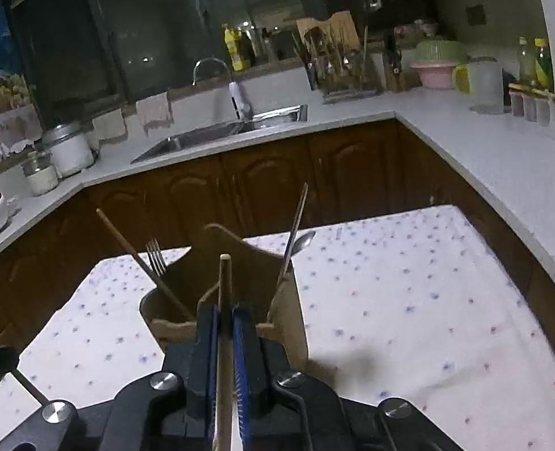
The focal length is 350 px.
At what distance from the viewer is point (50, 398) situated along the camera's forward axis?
377 millimetres

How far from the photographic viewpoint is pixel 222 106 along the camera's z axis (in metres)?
1.797

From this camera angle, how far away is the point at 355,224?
65.1 centimetres

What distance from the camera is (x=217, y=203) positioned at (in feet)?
4.814

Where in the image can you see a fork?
[156, 258]

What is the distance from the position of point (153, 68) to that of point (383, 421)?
7.256 ft

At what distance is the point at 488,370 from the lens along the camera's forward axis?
29.9cm

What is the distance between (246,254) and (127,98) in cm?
205.4

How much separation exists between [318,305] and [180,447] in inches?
16.65

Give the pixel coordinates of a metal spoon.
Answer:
(300, 243)

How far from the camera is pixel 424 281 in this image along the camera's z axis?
1.511ft

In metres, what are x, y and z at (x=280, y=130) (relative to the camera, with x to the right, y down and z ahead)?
(0.019, -0.358, 1.298)

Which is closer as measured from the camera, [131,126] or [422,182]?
[422,182]

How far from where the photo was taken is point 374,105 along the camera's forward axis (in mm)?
1379

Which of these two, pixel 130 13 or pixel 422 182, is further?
pixel 130 13

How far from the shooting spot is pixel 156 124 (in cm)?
185.8

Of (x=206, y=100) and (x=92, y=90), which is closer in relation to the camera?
(x=206, y=100)

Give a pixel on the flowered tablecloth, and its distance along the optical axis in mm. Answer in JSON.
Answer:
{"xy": [411, 315], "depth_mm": 413}

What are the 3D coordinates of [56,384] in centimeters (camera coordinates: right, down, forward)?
(-31.8, 24.2, 40.3)

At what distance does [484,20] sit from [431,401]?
1539 millimetres
